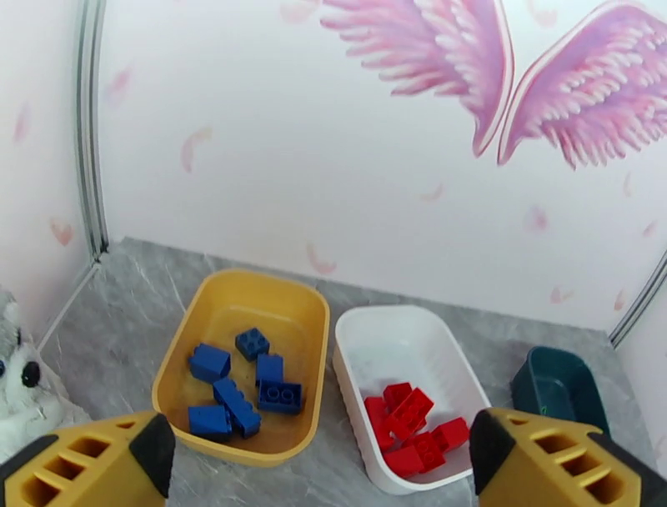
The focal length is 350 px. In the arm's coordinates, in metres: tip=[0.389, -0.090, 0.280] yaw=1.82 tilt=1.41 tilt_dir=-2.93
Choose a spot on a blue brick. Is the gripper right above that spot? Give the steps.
Blue brick: at (278, 397)
Going straight down, the gripper lands: below the image
Gap right in the image ≈ 0.006 m
Gap up in the image ≈ 0.162 m
Image right, in the arm's axes = (cos(yaw), sin(yaw)) = (cos(1.82), sin(1.82)) = (-0.247, 0.969)
Image up, in the arm's axes = (-sin(yaw), cos(yaw)) = (-0.969, -0.247)
Move = gap right × image right + gap up × image up = 0.006 × (-0.247, 0.969) + 0.162 × (-0.969, -0.247) = (-0.158, -0.034) m
Goal = tip + move = (0.389, -0.090) + (-0.158, -0.034) = (0.231, -0.124) m
Distance to move = √((-0.158)² + (-0.034)²) = 0.162 m
Lined up (within 0.02 m)? 0.162 ≥ 0.02, so no
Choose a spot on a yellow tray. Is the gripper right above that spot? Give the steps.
Yellow tray: at (234, 302)
Going straight down, the gripper lands: below the image
Gap right in the image ≈ -0.068 m
Gap up in the image ≈ 0.301 m
Image right, in the arm's axes = (cos(yaw), sin(yaw)) = (cos(1.82), sin(1.82)) = (-0.247, 0.969)
Image up, in the arm's axes = (-sin(yaw), cos(yaw)) = (-0.969, -0.247)
Move = gap right × image right + gap up × image up = -0.068 × (-0.247, 0.969) + 0.301 × (-0.969, -0.247) = (-0.275, -0.140) m
Goal = tip + move = (0.389, -0.090) + (-0.275, -0.140) = (0.114, -0.230) m
Distance to move = √((-0.275)² + (-0.140)²) = 0.309 m
Lined up (within 0.02 m)? 0.309 ≥ 0.02, so no
